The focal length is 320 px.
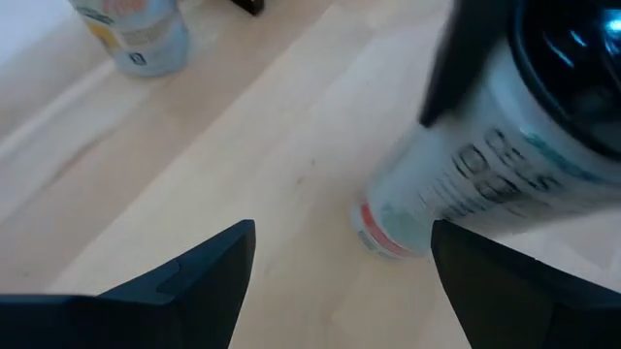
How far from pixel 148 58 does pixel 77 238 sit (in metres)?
0.123

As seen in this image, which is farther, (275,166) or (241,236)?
(275,166)

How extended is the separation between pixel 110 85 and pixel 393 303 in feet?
0.798

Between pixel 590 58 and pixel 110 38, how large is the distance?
229mm

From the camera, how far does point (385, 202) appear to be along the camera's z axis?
154 millimetres

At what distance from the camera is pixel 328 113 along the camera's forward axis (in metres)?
0.233

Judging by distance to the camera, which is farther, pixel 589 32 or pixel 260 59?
pixel 260 59

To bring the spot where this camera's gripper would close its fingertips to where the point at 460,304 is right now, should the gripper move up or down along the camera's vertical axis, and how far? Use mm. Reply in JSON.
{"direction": "down", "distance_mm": 17}

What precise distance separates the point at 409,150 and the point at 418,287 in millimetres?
108

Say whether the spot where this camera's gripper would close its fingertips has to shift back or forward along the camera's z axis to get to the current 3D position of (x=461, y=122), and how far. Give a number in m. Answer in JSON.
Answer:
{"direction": "back", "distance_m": 0.019}

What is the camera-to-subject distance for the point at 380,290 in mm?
194

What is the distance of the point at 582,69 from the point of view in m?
0.067

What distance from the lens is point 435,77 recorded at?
79 mm

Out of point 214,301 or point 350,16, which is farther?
point 350,16

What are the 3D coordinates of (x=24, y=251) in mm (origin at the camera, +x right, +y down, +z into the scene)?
(-168, 43, 181)

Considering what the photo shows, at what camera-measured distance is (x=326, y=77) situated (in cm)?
24.4

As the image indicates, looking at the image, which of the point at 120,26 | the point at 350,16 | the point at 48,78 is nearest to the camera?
the point at 120,26

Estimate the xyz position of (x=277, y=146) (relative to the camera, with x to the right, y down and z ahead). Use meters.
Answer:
(-0.025, -0.022, 0.220)

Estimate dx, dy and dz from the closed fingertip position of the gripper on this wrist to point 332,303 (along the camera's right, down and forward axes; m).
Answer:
(0.001, 0.057, 0.079)

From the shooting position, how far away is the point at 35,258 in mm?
180

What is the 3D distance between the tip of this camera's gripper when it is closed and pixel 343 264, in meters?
0.095

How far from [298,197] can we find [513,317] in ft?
0.497

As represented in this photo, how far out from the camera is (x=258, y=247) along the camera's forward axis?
0.196 meters

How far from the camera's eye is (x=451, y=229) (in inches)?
3.77

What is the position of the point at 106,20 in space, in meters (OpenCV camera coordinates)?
(-0.118, -0.089, 0.176)

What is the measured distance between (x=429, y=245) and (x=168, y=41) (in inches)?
8.08

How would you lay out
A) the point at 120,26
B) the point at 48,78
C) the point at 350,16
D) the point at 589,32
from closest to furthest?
the point at 589,32 → the point at 120,26 → the point at 48,78 → the point at 350,16
